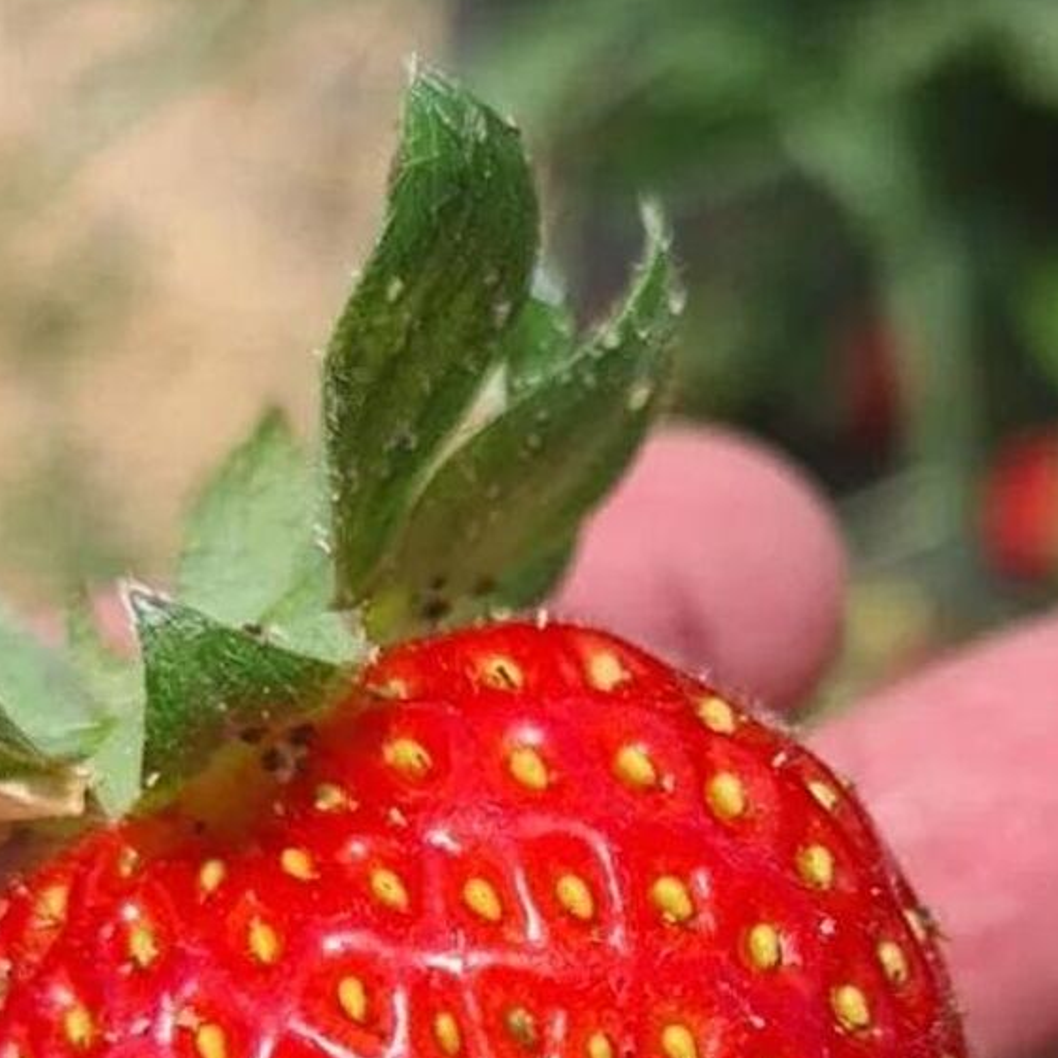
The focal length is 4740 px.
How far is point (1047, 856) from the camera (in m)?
0.23
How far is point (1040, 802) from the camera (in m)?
0.23
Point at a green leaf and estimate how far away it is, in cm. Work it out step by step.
Pixel: (424, 312)
Edge pixels: (344, 594), (484, 106)
Size in pixels = √((484 - 344)² + (594 - 106)²) = 508 px
Actual size ≈ 1.9 cm
Depth = focal length · actual size / size in pixels = 4740 · 1.9 / 508 = 17.7 cm
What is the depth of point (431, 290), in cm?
17.8
